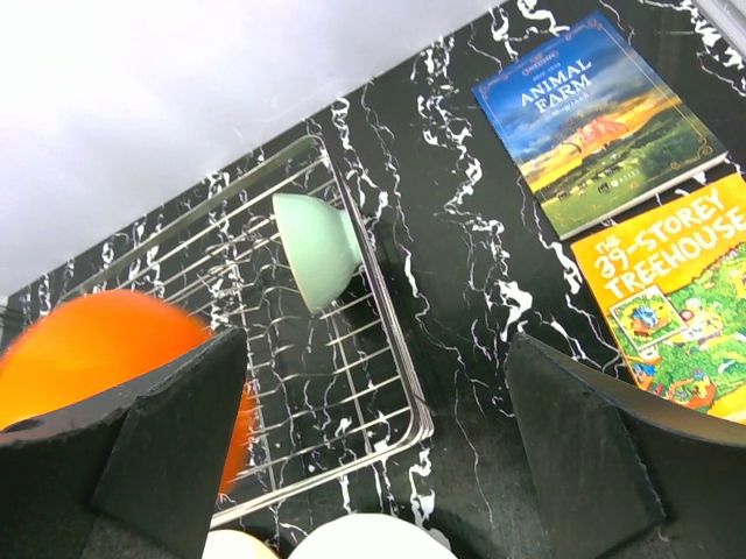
(1) Farther from the gripper's fingertips: the mint-green bowl located at (317, 246) or the blue book located at (596, 117)?
Solution: The blue book.
(2) From the camera's view, does the orange book located at (676, 315) sit left or right of the gripper?
Solution: Right.
(3) Answer up or down. In the frame, which way is the blue book located at (596, 117) from the orange book located at (676, 315)?
Solution: Up.
